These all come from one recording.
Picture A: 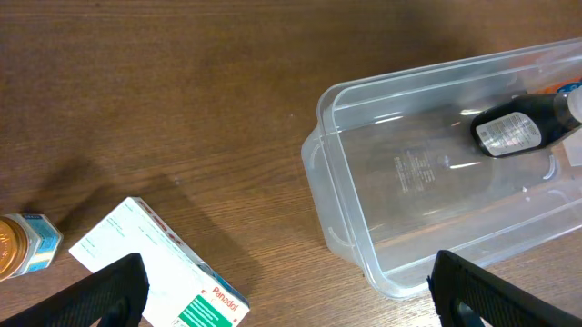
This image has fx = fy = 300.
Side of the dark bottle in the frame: right.
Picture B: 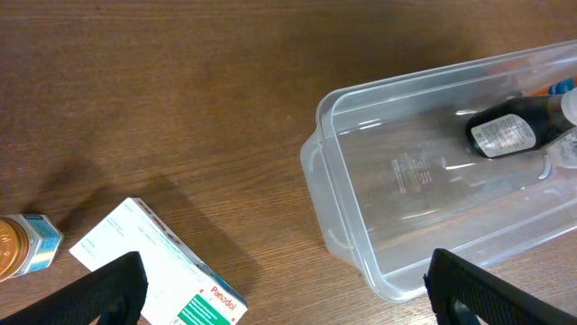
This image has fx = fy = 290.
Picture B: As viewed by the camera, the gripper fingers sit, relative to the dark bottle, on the left.
